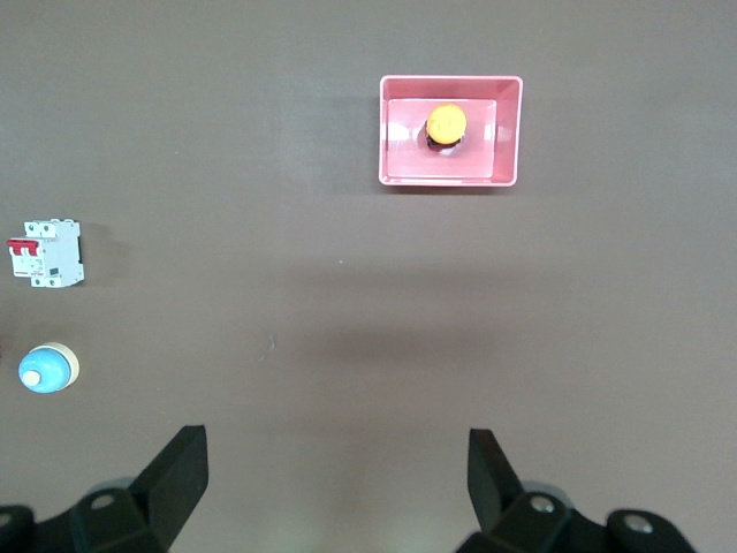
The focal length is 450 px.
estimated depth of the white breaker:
50.3 cm
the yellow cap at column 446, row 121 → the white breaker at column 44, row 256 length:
47.0 cm
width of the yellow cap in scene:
3.9 cm
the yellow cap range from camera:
44.1 cm
